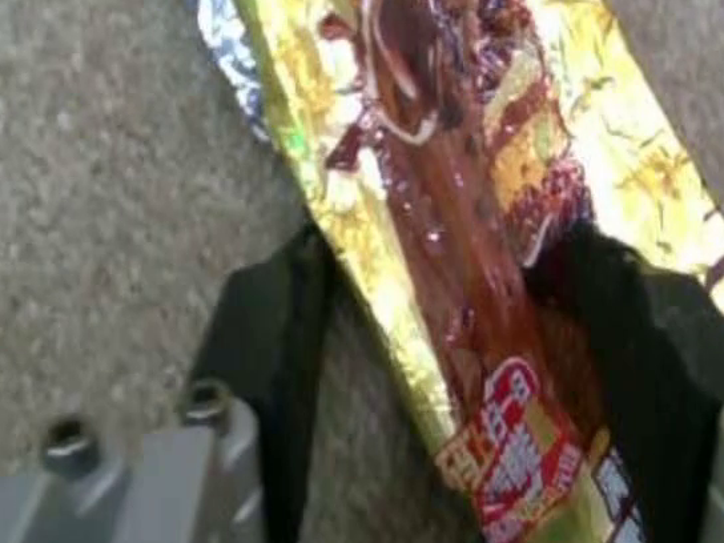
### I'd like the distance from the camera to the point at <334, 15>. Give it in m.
0.119 metres

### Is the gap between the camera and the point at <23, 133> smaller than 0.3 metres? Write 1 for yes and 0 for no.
1

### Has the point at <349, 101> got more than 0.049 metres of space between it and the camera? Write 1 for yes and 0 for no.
1

